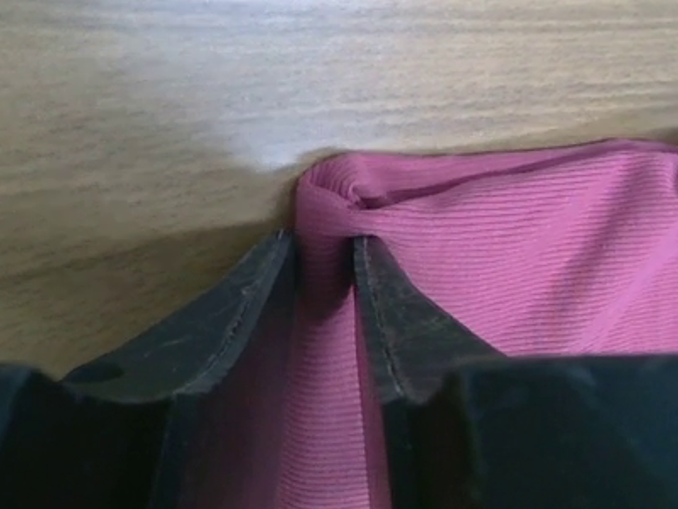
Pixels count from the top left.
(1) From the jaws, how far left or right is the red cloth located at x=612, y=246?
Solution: right: 8.7 centimetres
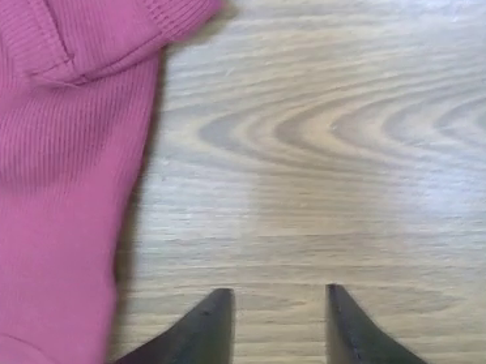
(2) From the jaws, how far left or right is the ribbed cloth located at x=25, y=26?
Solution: left: 9.3 centimetres
